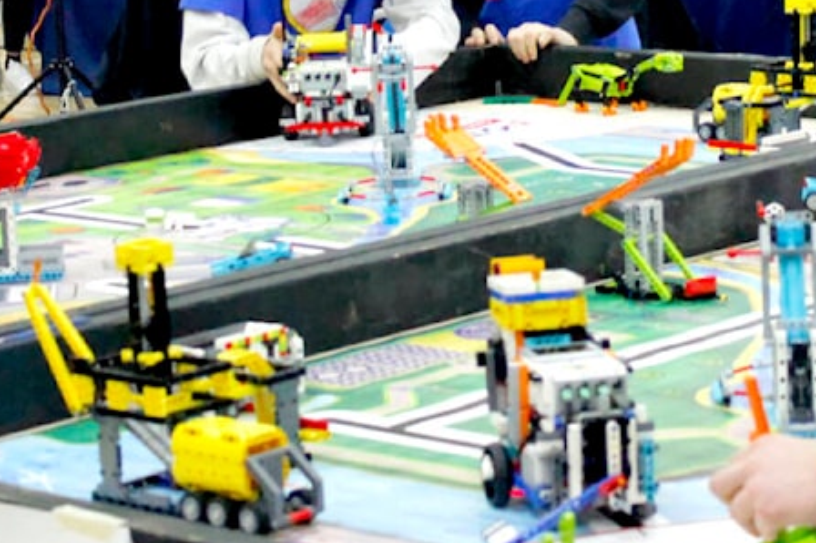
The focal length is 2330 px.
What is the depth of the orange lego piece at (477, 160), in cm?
283.6
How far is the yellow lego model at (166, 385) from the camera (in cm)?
163.5
